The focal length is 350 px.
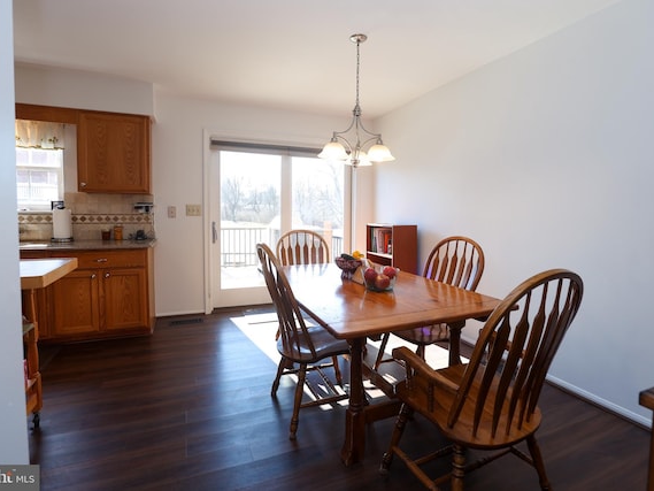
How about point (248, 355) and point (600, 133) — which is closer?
point (600, 133)

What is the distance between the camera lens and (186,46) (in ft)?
8.58

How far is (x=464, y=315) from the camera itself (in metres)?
1.52

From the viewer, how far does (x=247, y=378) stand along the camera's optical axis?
2.42 metres

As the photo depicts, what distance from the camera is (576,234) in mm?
2255

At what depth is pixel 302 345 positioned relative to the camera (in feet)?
6.23

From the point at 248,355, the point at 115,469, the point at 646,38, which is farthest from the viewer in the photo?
the point at 248,355

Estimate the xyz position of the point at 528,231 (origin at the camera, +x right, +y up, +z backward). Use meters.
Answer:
(1.46, 0.10, -2.57)

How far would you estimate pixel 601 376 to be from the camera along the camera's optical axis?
84.1 inches

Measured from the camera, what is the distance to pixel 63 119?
10.2 feet

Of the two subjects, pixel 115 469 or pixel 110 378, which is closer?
pixel 115 469

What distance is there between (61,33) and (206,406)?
269cm

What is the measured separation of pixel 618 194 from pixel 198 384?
2.81 meters

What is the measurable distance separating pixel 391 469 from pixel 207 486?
79 cm

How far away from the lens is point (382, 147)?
2.30m

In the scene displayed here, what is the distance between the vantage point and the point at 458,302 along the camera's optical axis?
1706 millimetres

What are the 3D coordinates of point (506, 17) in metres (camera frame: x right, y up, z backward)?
(1.12, 1.42, -2.21)

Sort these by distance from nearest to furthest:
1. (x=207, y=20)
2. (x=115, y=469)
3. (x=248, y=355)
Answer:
(x=115, y=469)
(x=207, y=20)
(x=248, y=355)

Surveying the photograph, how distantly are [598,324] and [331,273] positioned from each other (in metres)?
1.68

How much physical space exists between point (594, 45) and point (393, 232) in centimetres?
199

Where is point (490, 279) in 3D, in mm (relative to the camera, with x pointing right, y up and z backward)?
(1336, -283, -2900)

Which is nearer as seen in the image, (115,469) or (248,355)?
(115,469)

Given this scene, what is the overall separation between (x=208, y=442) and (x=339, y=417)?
0.70m
